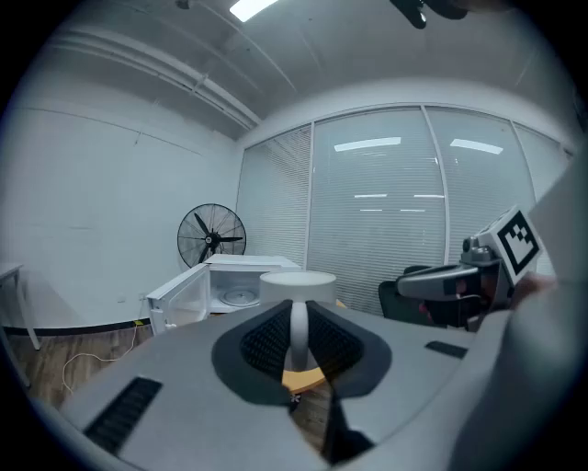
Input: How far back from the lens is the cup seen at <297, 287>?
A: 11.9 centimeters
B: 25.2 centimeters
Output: A
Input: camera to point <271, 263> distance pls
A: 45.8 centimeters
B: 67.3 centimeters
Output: B
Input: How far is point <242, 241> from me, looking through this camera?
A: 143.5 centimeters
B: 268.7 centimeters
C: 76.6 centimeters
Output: A
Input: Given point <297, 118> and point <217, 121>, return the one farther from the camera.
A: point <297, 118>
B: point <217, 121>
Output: B
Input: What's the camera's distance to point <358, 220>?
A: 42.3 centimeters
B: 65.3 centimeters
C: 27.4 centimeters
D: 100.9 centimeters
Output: D
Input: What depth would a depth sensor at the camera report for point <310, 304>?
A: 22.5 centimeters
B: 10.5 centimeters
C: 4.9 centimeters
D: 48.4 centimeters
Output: B
